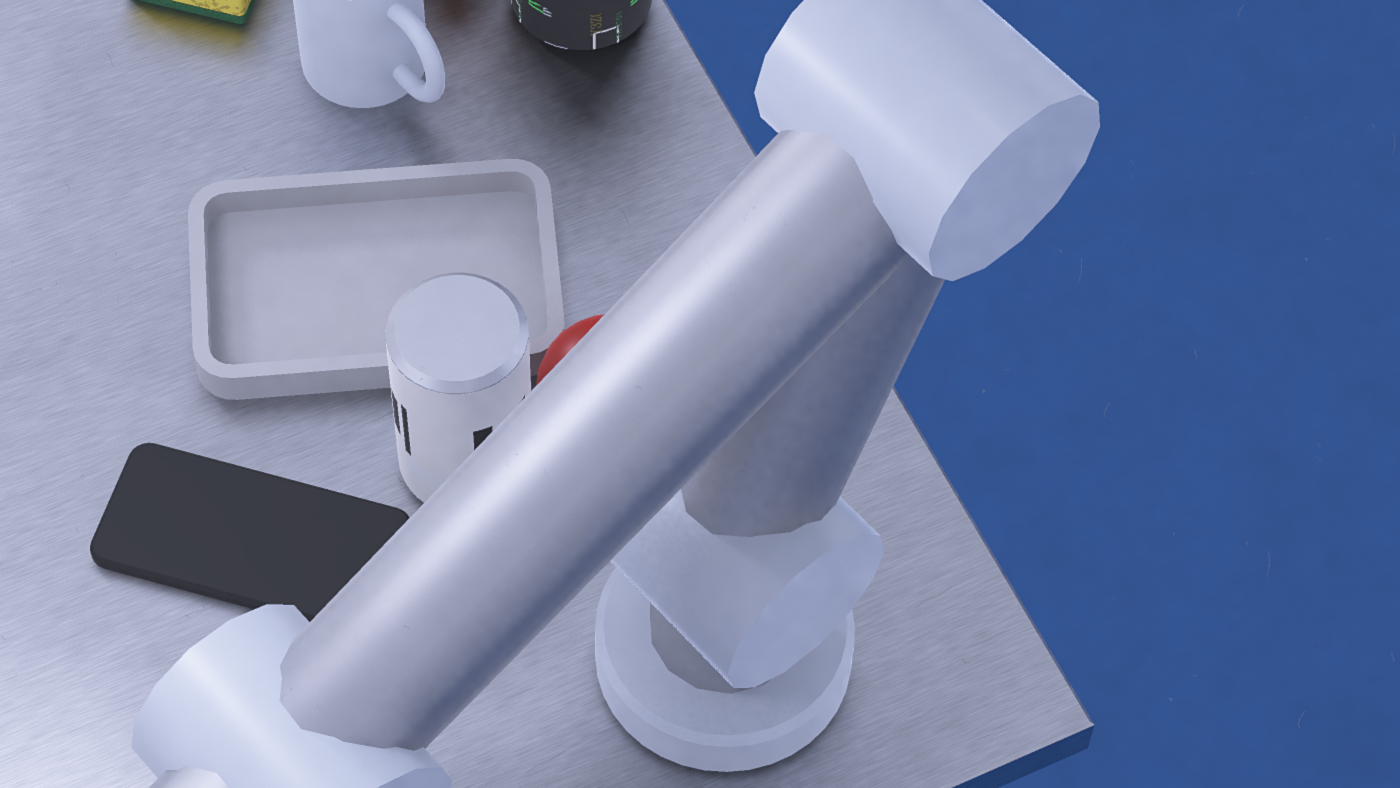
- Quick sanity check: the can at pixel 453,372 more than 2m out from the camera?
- no
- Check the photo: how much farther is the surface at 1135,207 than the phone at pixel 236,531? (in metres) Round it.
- 1.3m
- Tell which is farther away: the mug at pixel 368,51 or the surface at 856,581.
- the mug at pixel 368,51
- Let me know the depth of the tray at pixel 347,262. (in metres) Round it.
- 1.7m
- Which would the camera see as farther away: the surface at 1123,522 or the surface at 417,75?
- the surface at 1123,522
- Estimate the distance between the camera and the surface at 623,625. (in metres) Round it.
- 1.6m
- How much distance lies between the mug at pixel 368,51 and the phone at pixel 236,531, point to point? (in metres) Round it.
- 0.3m
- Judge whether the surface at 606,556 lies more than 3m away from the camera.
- no
